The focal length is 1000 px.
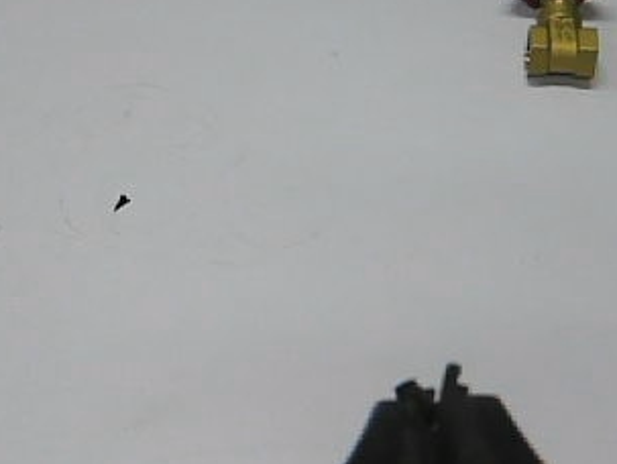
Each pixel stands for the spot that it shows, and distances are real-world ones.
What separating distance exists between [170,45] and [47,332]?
0.182 meters

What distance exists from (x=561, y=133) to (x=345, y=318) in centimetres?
15.1

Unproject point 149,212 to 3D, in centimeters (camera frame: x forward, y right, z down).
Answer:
(43.8, -6.7, -0.8)

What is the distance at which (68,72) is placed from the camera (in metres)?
0.504

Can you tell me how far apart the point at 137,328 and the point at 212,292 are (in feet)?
0.106

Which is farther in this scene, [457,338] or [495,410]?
[457,338]

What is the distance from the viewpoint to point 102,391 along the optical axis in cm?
37.7

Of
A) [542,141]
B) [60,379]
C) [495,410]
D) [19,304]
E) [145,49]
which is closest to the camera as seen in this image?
[495,410]

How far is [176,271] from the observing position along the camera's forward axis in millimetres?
415

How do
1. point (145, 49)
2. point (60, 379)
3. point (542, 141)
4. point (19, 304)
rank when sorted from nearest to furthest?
point (60, 379) < point (19, 304) < point (542, 141) < point (145, 49)

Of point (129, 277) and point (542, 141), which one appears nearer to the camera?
point (129, 277)

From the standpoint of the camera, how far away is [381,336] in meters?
0.389

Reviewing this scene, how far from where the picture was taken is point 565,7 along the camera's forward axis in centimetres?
49.2

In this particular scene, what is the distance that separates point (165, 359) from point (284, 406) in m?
0.050

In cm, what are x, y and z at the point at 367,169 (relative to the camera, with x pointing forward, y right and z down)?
(45.3, 2.7, -2.8)

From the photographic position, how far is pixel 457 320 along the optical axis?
39.3 centimetres

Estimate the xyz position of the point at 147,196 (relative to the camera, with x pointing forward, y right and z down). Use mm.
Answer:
(445, -69, -15)

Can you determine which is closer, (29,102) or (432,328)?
(432,328)

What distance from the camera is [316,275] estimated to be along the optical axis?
411mm

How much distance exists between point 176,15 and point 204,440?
0.844 ft

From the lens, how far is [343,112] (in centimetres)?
48.0

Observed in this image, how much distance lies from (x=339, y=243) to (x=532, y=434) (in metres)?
0.118

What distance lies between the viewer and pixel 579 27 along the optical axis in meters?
0.485
